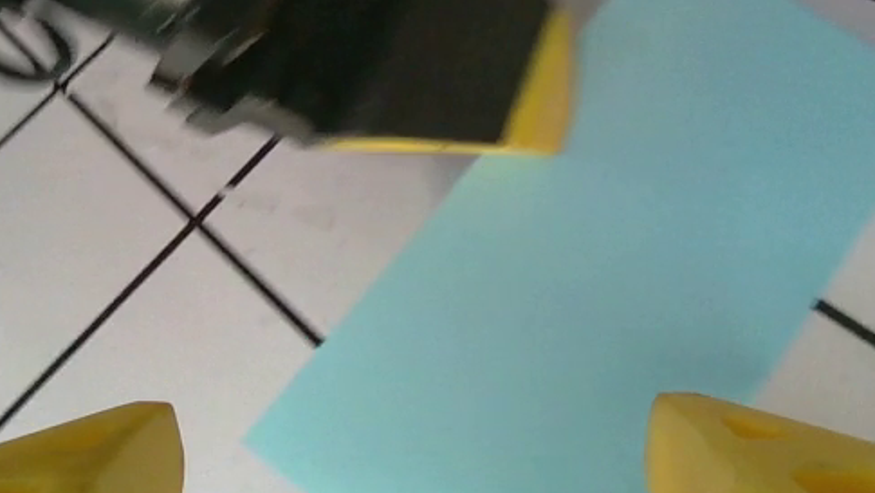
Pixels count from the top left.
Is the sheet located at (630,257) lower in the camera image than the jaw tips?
no

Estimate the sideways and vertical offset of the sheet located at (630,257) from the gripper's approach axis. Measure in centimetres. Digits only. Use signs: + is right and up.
+6.7, -4.3

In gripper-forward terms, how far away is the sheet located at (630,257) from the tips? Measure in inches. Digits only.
4.3

